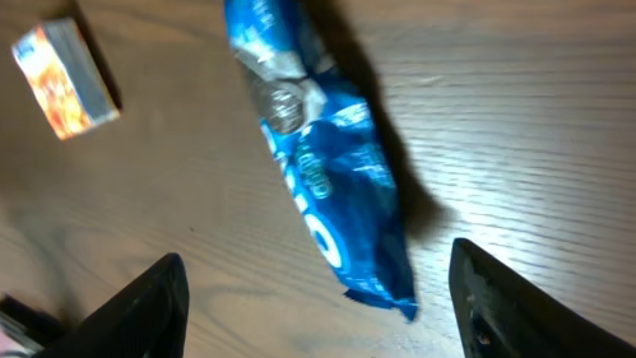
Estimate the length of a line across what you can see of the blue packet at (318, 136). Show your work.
Real size ≈ 5.1 cm
Endpoints: (273, 156), (370, 114)
Size in the image = √((370 - 273)² + (156 - 114)²) = 106 px
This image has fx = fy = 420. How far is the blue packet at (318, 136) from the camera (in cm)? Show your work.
Distance from the camera = focal length · real size / size in the image = 420 · 5.1 / 106 = 20.2 cm
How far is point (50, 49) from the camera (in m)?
0.271
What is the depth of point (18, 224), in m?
0.493
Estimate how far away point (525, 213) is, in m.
0.181
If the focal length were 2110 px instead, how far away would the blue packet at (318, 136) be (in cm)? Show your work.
Distance from the camera = focal length · real size / size in the image = 2110 · 5.1 / 106 = 101.5 cm
